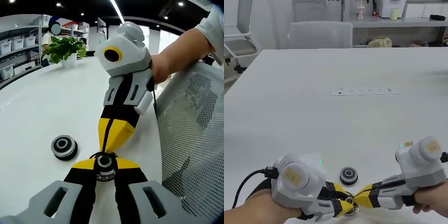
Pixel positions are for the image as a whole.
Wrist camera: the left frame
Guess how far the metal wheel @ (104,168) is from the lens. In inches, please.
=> 4.4 inches.
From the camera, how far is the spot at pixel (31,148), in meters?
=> 0.134 meters.
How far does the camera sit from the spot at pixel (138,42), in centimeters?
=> 11.9 centimeters.
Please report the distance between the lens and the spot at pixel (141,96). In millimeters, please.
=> 122 millimeters.
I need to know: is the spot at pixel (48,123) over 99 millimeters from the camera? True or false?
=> True.
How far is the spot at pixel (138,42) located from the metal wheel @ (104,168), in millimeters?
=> 186 millimeters.
